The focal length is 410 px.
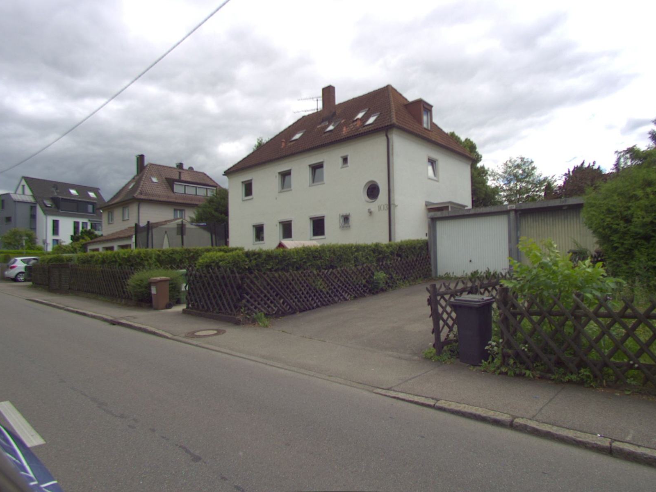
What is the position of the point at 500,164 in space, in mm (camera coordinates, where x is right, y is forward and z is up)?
(22257, 51992, 10231)

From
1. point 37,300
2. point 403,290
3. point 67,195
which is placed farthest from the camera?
point 67,195

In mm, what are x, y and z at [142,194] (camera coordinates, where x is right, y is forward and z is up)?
(-17157, 38382, 4621)

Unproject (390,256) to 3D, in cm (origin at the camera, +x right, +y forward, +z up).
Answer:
(211, 1368, -35)

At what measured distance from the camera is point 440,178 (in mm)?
21821

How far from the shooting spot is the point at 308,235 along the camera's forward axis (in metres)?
22.2

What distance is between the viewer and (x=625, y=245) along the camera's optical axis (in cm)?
767

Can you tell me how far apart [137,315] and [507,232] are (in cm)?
1163

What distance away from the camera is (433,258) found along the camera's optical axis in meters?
15.5

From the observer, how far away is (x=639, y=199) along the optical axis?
25.7 feet

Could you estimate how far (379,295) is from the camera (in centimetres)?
1223

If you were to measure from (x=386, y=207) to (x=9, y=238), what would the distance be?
5231 cm

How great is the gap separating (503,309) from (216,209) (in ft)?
94.4

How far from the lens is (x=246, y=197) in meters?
27.2

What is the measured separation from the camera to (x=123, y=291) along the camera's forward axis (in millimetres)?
13694

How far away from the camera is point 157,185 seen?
41.0 metres

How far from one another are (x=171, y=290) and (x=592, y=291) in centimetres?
1120

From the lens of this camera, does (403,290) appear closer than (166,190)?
Yes

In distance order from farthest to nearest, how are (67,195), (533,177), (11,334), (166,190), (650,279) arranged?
(67,195) → (533,177) → (166,190) → (11,334) → (650,279)

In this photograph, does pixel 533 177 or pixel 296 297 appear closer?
pixel 296 297

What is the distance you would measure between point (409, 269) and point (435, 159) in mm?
9507

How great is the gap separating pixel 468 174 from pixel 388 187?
8316mm

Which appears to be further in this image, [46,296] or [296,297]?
[46,296]
